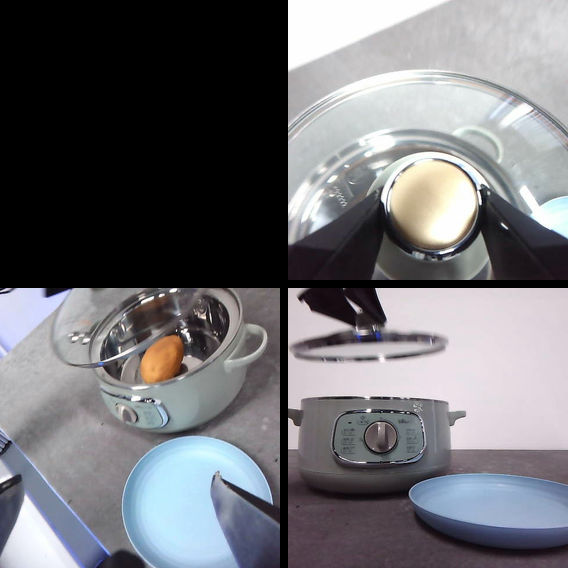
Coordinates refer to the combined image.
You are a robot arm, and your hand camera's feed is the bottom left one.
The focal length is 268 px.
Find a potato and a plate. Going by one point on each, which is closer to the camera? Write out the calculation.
Potato: at (162, 359), depth ≈ 42.3 cm
Plate: at (196, 503), depth ≈ 38.4 cm
Comparison: 38.4 < 42.3
Closer: plate
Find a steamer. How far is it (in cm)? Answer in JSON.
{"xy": [185, 377], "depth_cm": 34.5}
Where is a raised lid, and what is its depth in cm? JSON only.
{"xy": [119, 326], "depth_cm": 49.0}
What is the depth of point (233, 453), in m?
0.387
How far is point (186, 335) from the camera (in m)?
0.500
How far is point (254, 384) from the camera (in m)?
0.455
